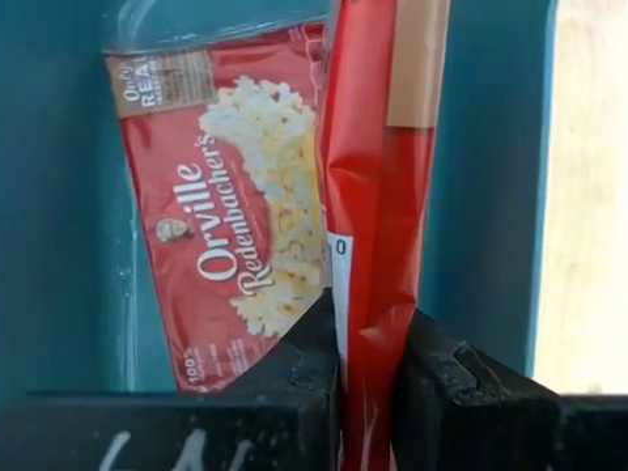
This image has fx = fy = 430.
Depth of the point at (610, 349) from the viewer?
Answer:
21.8 centimeters
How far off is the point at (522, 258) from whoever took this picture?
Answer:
14.2 centimeters
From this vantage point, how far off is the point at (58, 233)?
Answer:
16.3 centimeters
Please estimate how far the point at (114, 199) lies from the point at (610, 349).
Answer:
25.9 centimeters
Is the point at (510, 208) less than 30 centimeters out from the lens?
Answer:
yep
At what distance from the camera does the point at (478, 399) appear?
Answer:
5.5 centimeters
